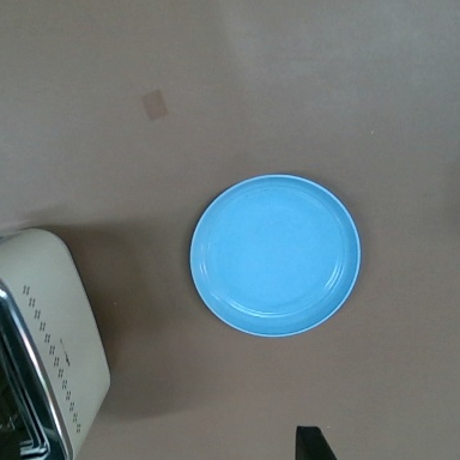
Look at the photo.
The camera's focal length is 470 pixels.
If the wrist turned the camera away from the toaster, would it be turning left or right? Right.
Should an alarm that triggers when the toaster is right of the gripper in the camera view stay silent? Yes.
